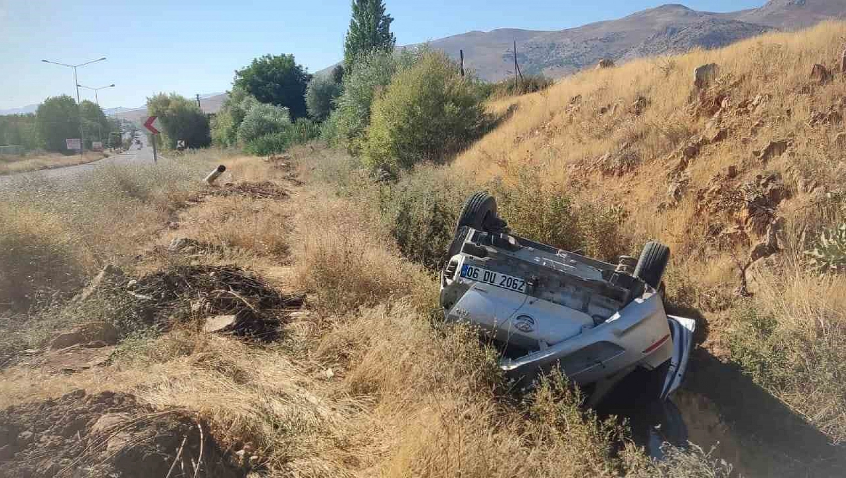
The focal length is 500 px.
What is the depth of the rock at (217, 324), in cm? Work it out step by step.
Edge pixels: (202, 327), (236, 319)
True span: about 34.6 cm
Span in the image = sqrt((236 - 202)^2 + (327 - 319)^2) = 35 px
Distance from the camera = focal length * true span / span in the image = 500 * 34.6 / 35 = 494.3 cm
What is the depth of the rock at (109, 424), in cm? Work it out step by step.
Edge pixels: (90, 432), (128, 413)
True span: about 24.9 cm
Span in the image = sqrt((128 - 90)^2 + (432 - 413)^2) = 42 px
Distance from the camera = focal length * true span / span in the image = 500 * 24.9 / 42 = 296.4 cm
